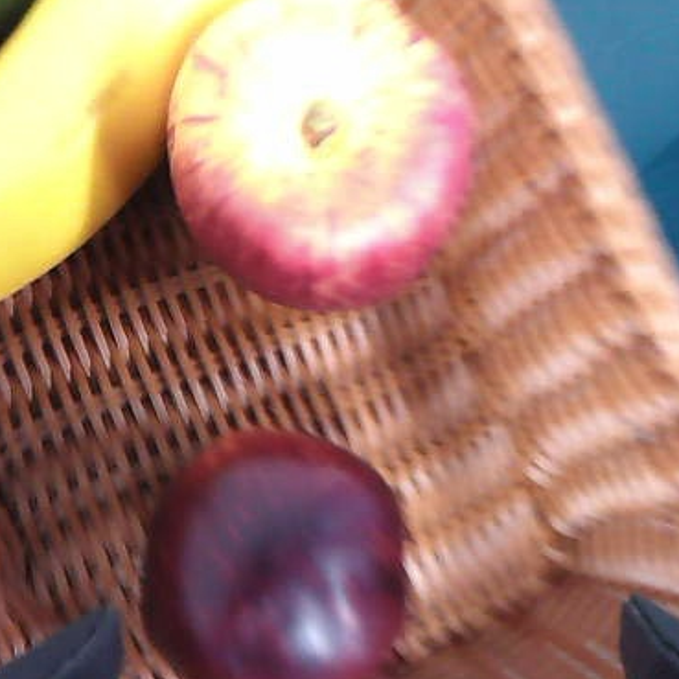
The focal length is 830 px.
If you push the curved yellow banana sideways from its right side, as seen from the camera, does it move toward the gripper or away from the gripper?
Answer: away from the gripper
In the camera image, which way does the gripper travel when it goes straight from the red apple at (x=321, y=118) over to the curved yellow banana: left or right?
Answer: left
